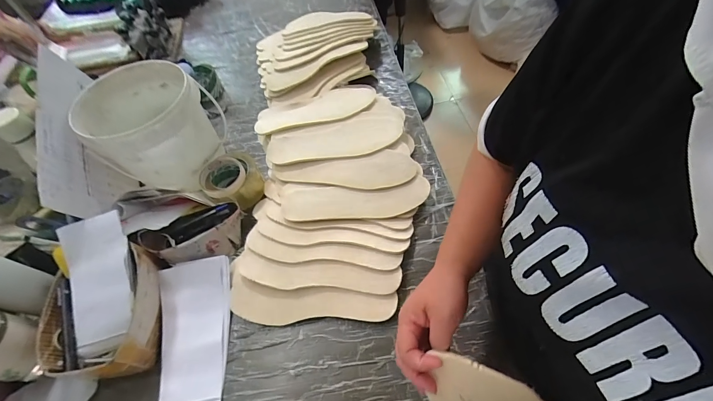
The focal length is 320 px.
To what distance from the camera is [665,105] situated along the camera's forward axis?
183mm

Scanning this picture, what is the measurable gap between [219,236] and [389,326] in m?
0.329

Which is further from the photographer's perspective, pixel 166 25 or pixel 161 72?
pixel 166 25

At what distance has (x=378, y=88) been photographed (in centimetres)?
80.4

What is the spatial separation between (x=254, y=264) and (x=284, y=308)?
3.58 inches

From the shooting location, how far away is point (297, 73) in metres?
0.781

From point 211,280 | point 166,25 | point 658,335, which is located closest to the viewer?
point 658,335

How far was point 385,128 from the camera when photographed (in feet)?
2.170

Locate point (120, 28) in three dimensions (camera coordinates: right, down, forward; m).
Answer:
(-0.620, -0.451, 0.833)

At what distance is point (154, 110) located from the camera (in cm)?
68.0

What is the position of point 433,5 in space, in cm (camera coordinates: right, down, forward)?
(60.7, -153.2, 249.4)

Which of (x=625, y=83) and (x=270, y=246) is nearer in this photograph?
(x=625, y=83)

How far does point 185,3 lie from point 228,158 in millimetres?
765

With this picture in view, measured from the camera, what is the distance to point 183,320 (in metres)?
0.520

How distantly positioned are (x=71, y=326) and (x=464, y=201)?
591mm

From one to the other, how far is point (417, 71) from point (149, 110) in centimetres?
166.8

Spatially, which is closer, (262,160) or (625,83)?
(625,83)

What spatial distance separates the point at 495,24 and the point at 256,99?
1729 mm

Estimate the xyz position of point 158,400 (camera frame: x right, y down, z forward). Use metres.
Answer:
(-0.289, 0.292, 0.464)

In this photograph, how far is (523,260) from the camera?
274 mm

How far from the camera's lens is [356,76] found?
0.796 meters

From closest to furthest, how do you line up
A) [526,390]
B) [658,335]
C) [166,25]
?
[658,335], [526,390], [166,25]

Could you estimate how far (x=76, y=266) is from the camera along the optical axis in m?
0.496
